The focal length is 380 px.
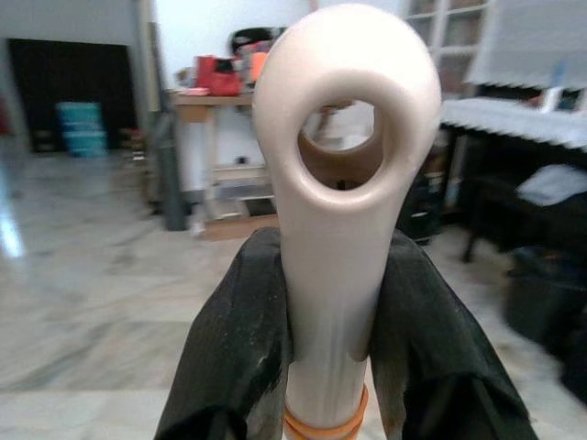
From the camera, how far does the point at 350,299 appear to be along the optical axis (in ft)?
0.233

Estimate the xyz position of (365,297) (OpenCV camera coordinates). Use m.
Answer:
(0.013, 0.015, 0.072)

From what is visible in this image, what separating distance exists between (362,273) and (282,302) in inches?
0.62

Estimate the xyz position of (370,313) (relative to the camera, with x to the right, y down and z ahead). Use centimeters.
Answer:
(1.5, 1.9, 7.6)

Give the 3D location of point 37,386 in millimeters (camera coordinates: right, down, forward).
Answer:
(-689, 443, 987)

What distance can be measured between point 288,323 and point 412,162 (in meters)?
0.035

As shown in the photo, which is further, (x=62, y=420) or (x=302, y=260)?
(x=62, y=420)

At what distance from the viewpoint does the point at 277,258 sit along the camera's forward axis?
0.241 feet

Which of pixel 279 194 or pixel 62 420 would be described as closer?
pixel 279 194

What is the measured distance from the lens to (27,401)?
3.123 feet

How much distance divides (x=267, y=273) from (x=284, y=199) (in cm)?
1.4

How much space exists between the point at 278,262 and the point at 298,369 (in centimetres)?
2.8

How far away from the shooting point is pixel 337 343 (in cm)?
7.8

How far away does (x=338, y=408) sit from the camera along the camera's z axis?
9.4 cm

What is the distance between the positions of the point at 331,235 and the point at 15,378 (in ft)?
4.217

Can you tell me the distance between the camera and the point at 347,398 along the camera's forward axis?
9.3cm

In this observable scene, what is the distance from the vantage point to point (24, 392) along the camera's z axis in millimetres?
971

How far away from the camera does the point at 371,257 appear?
0.068m

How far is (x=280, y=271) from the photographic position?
0.071m
